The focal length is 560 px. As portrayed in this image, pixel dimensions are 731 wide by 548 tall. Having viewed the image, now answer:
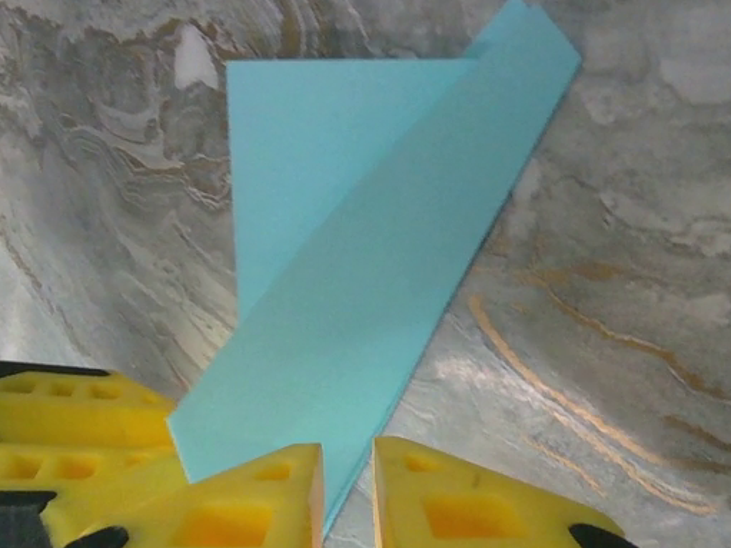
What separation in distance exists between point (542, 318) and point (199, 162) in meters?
0.11

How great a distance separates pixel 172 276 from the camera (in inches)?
7.53

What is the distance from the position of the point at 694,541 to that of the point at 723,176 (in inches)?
2.42

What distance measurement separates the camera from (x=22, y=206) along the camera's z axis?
0.28 m

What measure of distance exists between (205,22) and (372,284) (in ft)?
0.29

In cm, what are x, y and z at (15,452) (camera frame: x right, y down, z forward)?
(-8.8, 4.5, 13.8)

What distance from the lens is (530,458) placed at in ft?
0.38

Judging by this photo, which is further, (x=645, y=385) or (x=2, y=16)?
(x=2, y=16)

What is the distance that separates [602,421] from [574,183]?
0.141 feet

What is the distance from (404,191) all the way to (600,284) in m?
0.04

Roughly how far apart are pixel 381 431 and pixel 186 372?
91mm

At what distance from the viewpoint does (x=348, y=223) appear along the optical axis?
12.9 centimetres

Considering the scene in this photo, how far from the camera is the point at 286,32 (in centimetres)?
13.0

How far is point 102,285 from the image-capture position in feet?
0.76

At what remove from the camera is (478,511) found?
0.07 metres

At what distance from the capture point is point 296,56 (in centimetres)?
13.0

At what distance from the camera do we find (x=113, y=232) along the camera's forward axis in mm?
214

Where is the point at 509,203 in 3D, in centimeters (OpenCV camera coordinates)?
(2.7, -1.3, 10.4)

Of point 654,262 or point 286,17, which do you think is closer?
point 654,262

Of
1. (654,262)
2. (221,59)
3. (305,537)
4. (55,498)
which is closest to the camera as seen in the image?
(305,537)

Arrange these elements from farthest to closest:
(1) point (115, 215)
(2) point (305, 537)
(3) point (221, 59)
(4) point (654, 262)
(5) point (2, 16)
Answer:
(5) point (2, 16) > (1) point (115, 215) > (3) point (221, 59) > (4) point (654, 262) > (2) point (305, 537)

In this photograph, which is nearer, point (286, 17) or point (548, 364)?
point (548, 364)

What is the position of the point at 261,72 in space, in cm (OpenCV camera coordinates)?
(-2.6, -5.1, 13.8)
